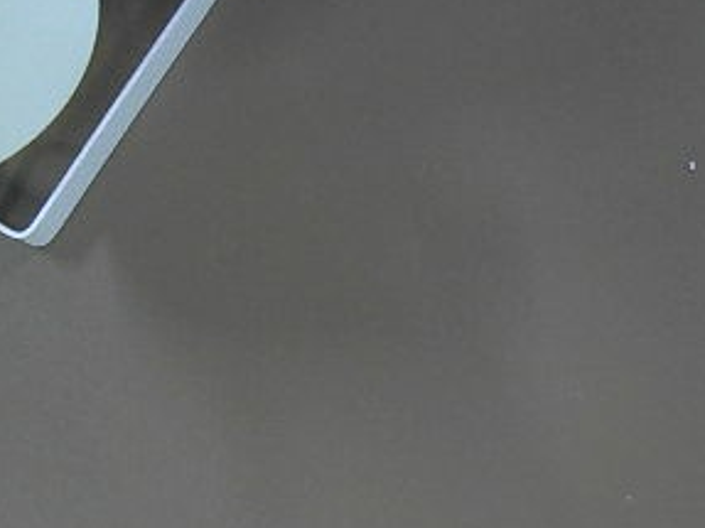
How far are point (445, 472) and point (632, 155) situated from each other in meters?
0.11

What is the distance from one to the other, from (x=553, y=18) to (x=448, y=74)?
35 millimetres

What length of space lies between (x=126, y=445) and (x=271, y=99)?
0.354 feet

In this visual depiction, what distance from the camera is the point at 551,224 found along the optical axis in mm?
328

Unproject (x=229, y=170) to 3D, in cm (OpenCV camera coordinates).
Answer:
(-3.5, -2.7, 34.1)

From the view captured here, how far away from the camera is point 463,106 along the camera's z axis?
336 millimetres

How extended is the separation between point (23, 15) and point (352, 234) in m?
0.12

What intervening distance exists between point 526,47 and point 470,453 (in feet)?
0.39

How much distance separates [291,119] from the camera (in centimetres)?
34.2

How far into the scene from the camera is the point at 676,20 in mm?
333

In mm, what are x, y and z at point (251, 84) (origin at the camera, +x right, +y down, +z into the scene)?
(-28, -52, 344)

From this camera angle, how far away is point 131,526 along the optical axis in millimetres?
330

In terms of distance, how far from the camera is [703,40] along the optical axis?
0.33m

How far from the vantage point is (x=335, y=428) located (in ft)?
1.07

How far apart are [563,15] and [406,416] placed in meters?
0.12

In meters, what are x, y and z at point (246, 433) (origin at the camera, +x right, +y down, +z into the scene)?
(-0.030, 0.048, 0.330)

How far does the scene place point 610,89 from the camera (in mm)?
332

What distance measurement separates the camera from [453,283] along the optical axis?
12.96 inches

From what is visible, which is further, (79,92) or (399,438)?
(79,92)

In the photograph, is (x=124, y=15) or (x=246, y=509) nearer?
(x=246, y=509)

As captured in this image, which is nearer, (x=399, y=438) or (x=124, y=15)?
(x=399, y=438)
